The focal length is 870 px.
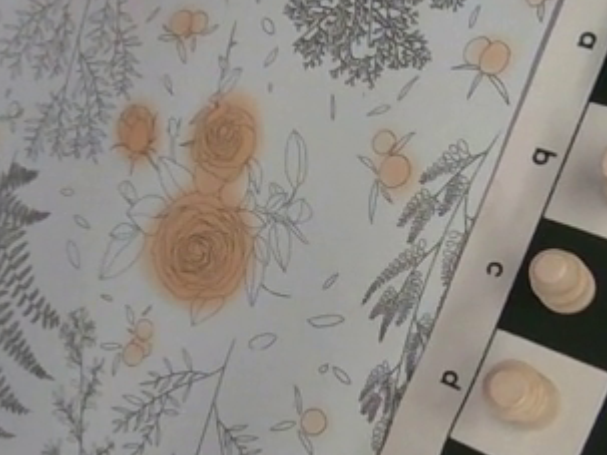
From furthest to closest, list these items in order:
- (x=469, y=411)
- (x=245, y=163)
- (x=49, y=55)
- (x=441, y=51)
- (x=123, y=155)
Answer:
(x=49, y=55) > (x=123, y=155) > (x=245, y=163) > (x=441, y=51) > (x=469, y=411)

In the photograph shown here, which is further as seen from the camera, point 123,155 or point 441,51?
point 123,155

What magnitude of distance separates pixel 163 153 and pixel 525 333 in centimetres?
15.1

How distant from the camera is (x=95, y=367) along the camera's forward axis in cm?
33.2

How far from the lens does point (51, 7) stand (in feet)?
1.214

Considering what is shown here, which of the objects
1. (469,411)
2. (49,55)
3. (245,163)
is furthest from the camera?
(49,55)

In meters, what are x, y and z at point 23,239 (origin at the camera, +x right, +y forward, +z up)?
(-0.118, 0.356, -0.005)

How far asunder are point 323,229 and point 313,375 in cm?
5.1

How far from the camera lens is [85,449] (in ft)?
1.073

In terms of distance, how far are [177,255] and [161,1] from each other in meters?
0.102

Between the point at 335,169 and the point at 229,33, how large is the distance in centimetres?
7.1

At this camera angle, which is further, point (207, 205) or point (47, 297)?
point (47, 297)

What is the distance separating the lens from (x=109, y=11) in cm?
35.7

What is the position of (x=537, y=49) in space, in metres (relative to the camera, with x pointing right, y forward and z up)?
(0.073, 0.288, 0.055)

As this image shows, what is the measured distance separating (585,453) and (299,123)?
0.146 metres

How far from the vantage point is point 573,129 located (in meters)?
0.278

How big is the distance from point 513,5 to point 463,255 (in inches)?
3.24

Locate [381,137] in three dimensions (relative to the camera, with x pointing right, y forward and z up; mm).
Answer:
(26, 303, 30)

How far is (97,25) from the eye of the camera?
1.177 ft

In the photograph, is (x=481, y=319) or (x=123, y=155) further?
(x=123, y=155)

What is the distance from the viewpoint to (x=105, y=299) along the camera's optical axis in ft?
1.098

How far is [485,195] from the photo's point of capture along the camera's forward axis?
28.6 centimetres

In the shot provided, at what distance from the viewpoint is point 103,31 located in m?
0.357
